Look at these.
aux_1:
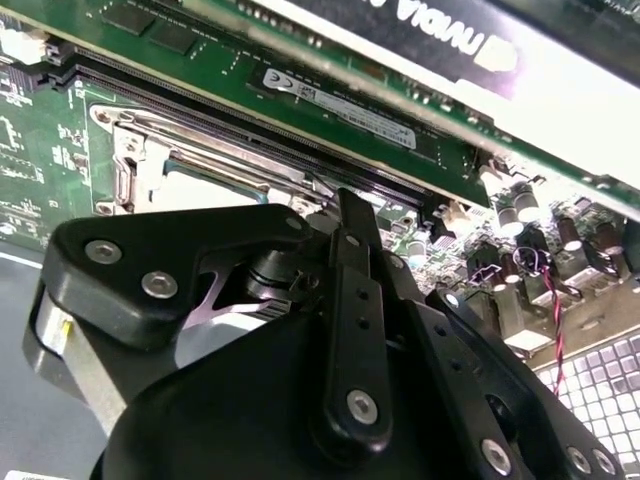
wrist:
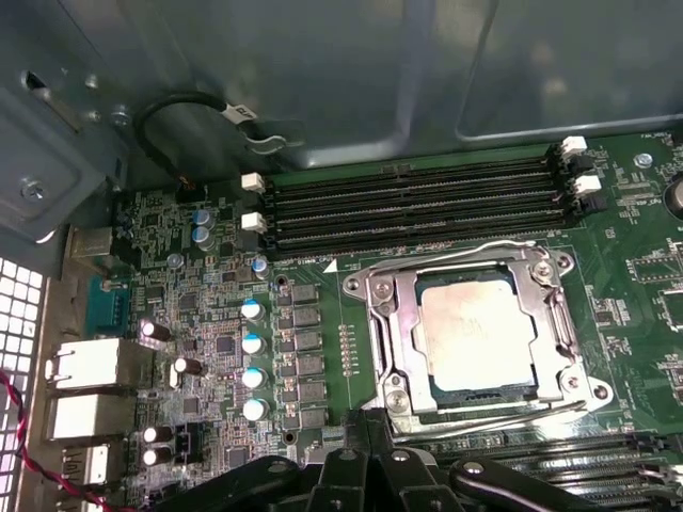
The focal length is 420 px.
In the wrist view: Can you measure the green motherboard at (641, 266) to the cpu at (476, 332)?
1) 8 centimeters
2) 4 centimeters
1) 8 centimeters
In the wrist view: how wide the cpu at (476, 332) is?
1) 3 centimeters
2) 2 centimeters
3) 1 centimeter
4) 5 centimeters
4) 5 centimeters
